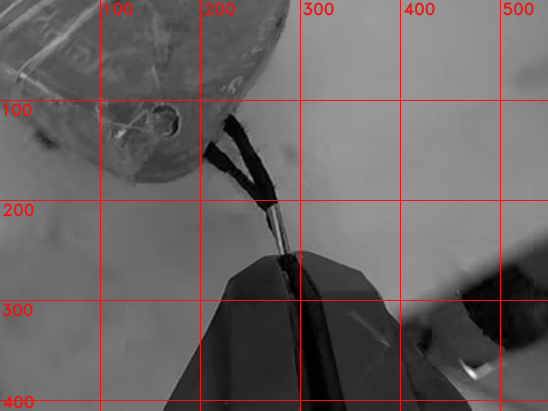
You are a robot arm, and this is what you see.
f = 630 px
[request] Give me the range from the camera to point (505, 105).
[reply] 12.6 cm.
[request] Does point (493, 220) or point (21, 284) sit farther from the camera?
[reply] Point (493, 220).
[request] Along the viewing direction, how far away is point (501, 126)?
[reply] 12.5 cm.
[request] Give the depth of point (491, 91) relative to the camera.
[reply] 12.7 cm.
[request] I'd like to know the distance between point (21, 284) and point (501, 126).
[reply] 9.2 cm.
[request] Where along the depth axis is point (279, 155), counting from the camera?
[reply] 11.2 cm.
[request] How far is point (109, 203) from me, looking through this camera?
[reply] 10.2 cm.
